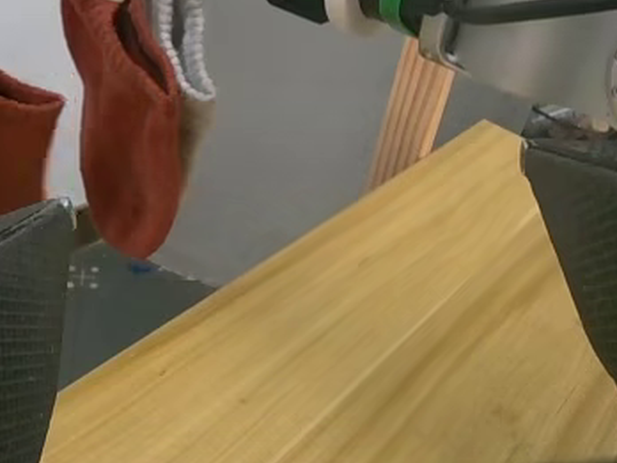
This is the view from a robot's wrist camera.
What's the distance to point <101, 206> from the camera position? (in cm) Number only.
=> 38.1
Find the distance between the light grey sock at <185, 52> and the camera. (in cm) Number only.
=> 31.4
Estimate depth: point <495, 172>. (in cm) Number only.
=> 58.8
Estimate the distance between the camera and point <582, 61>. (in cm) Number only.
=> 23.4
Please compare point <596, 197> and point <240, 437> and say which is nearer to the camera.
=> point <596, 197>
